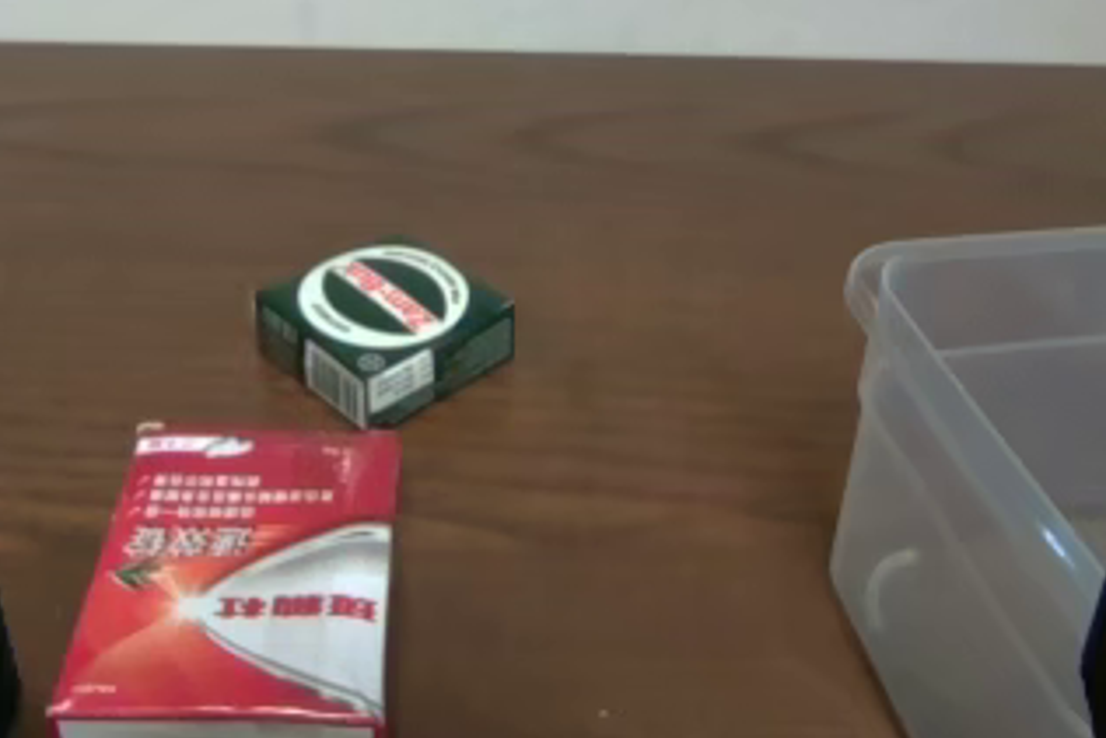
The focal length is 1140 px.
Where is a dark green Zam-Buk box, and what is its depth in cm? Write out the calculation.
Pixel: (386, 327)
Edge pixels: (291, 373), (486, 286)
Apparent span = √((486 − 291)² + (373 − 286)²) = 214 px
Actual span ≈ 7.0 cm
Distance = focal length × actual span ÷ apparent span = 1140 × 7.0 ÷ 214 = 37.3 cm
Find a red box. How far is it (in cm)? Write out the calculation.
Pixel: (222, 662)
Edge pixels: (86, 603), (387, 617)
Apparent span = √((387 − 86)² + (617 − 603)²) = 301 px
Actual span ≈ 6.9 cm
Distance = focal length × actual span ÷ apparent span = 1140 × 6.9 ÷ 301 = 26.1 cm
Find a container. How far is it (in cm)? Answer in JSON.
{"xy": [1079, 348], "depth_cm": 30.9}
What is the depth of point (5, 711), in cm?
9.3
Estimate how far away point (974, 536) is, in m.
0.228
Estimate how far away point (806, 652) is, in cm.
29.6
